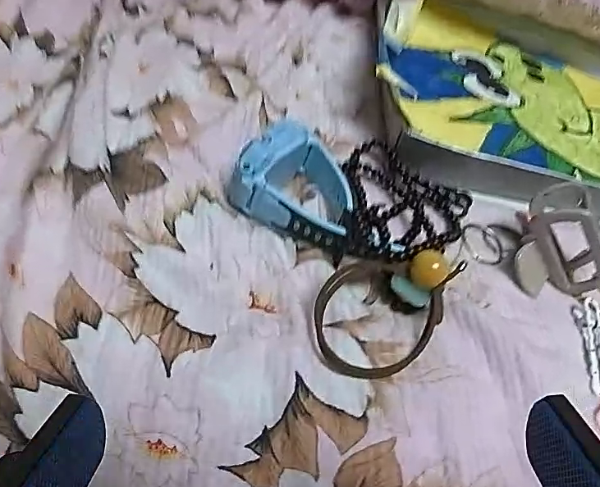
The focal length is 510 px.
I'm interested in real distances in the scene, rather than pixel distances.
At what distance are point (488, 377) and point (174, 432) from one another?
0.138 meters

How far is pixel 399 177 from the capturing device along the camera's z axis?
0.294 m

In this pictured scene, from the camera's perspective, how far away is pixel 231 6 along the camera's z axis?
1.392 ft

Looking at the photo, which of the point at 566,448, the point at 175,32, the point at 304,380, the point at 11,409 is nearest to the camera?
the point at 566,448

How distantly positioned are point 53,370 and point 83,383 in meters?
0.014

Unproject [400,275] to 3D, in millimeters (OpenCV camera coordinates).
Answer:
(47, 15, 231)

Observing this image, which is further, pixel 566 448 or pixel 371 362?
pixel 371 362

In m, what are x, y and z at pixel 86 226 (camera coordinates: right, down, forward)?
(-0.099, -0.008, 0.220)

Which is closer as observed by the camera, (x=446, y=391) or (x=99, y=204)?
(x=446, y=391)

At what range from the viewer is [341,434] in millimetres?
186

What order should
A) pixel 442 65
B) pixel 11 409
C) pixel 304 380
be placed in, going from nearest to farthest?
pixel 11 409 < pixel 304 380 < pixel 442 65

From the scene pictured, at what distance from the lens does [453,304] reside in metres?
0.239

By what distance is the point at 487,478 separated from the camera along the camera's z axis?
17.8cm

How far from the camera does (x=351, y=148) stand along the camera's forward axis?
0.310 meters

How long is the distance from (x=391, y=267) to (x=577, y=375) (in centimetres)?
11.3

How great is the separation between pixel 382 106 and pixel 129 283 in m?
0.216

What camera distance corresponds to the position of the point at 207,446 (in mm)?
174

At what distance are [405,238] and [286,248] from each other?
66mm

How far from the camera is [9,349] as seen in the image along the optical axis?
178 millimetres

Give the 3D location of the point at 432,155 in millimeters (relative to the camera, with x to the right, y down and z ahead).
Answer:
(78, -52, 287)

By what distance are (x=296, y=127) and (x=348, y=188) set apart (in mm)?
43

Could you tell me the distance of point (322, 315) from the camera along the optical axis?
218 millimetres

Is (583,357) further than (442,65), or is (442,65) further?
(442,65)
